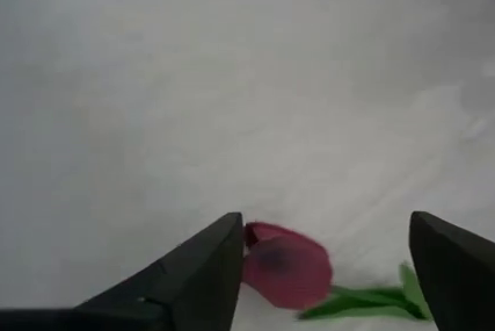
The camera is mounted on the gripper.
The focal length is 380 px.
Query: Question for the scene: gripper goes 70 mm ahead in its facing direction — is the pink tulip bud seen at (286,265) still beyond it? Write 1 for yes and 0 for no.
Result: 0
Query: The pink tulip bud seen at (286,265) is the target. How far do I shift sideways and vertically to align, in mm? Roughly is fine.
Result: Left 14 mm and down 43 mm.
